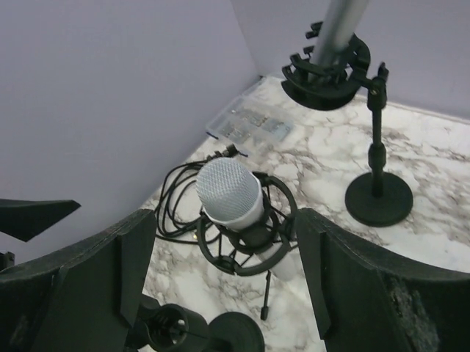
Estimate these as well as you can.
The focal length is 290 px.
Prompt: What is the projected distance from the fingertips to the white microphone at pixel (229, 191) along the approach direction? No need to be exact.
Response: Ignoring sideways offset, the white microphone at pixel (229, 191) is ahead of the fingertips along the approach axis by 4cm.

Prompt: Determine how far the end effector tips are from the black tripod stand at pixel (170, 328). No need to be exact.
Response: The gap between the jaw tips and the black tripod stand at pixel (170, 328) is about 21cm.

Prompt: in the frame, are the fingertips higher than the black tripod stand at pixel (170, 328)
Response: Yes.

